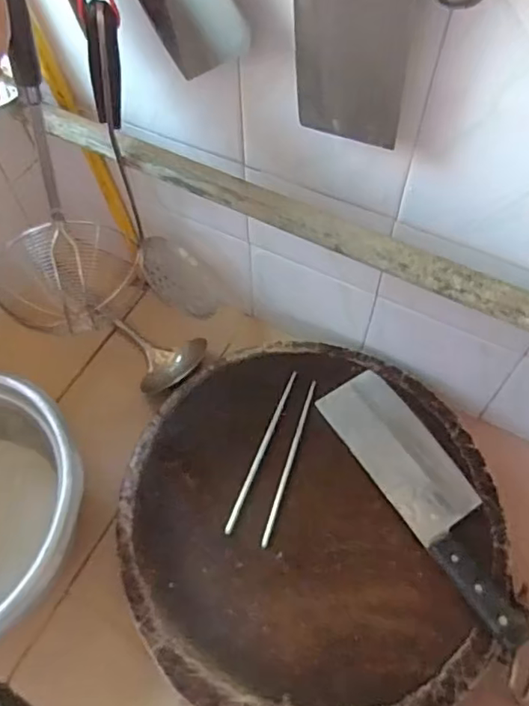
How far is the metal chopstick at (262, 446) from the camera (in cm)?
58.9
